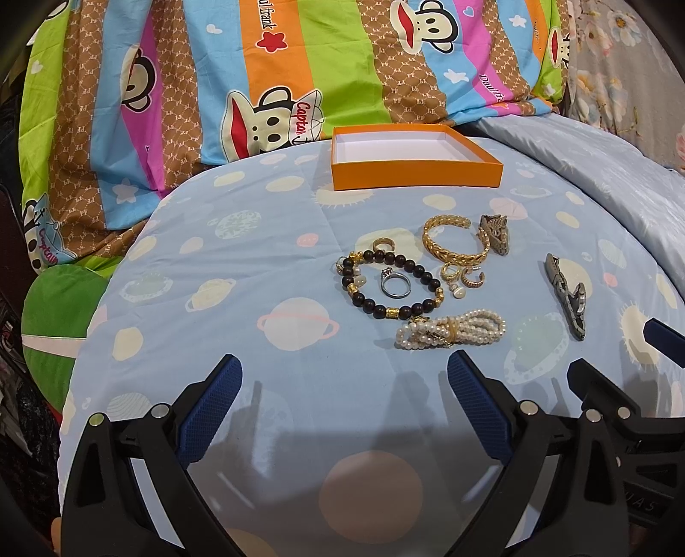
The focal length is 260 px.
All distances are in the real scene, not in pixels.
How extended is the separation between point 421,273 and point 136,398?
220mm

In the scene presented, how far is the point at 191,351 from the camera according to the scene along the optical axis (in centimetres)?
15.2

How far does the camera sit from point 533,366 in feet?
0.39

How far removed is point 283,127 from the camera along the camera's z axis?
45.2cm

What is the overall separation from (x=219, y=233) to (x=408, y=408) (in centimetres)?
23.5

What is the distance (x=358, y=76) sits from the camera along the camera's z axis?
0.43m

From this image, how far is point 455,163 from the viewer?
0.25 m

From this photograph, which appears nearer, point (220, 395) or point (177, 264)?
point (220, 395)

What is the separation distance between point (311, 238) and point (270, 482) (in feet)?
0.61

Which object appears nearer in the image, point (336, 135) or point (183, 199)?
point (183, 199)

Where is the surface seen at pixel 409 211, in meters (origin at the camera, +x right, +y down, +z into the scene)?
(0.065, -0.064, 0.241)

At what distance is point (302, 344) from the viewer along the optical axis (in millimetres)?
152

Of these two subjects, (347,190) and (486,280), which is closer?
(486,280)

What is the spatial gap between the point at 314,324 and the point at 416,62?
25.20 inches

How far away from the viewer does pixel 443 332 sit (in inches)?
5.24

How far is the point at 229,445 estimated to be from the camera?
0.11 m

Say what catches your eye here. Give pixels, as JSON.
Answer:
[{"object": "orange box", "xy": [415, 159]}]

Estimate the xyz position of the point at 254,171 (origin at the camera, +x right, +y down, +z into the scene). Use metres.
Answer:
(-0.134, -0.162, 0.364)
